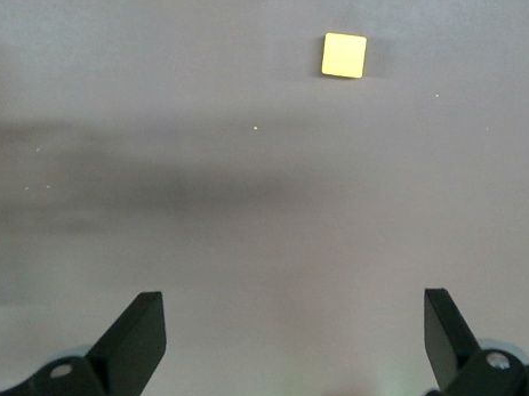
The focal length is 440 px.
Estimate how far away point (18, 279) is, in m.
0.663
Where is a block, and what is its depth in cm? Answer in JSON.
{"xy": [344, 54], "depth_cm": 53.7}
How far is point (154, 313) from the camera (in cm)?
14.1
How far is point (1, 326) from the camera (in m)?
0.681
